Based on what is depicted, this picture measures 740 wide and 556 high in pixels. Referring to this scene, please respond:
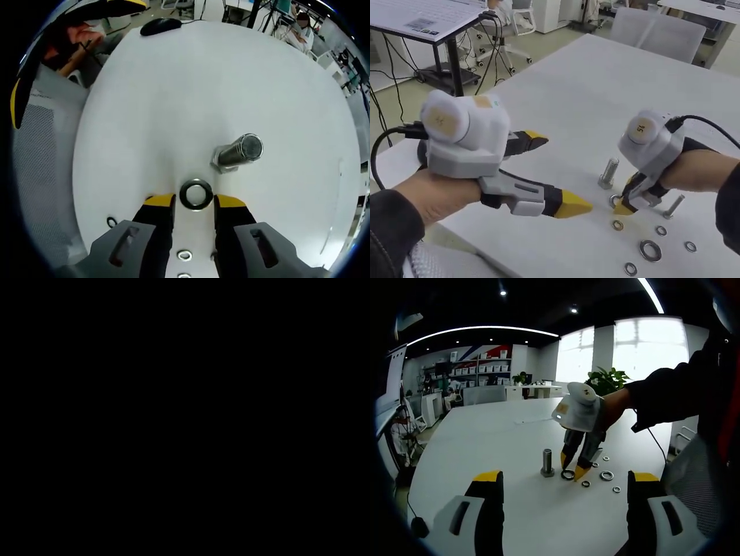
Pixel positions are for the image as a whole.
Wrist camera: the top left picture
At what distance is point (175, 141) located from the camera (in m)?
0.14

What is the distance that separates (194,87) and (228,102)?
5.0cm

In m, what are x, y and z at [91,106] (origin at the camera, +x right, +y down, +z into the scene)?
(-0.168, -0.059, 0.153)

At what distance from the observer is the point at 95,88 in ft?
0.54

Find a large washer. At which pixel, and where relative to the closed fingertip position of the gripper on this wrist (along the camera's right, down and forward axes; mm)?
[195, 182], offset (2, -18, -1)

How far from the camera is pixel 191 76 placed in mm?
162

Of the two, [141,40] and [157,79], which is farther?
[141,40]

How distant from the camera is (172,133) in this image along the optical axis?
0.456 feet

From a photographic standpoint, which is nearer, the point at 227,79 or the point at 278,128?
the point at 278,128

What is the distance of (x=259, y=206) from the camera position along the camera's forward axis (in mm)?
115

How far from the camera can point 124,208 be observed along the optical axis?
11.6 centimetres

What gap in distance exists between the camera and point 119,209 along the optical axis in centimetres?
11.5

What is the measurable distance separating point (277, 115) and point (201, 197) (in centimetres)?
15.6

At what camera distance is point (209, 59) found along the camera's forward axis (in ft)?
0.57

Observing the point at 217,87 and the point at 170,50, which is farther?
the point at 170,50

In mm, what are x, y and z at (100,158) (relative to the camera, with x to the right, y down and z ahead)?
(-118, 22, 131)

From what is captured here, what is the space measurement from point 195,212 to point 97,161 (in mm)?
141

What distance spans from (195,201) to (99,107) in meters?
0.19
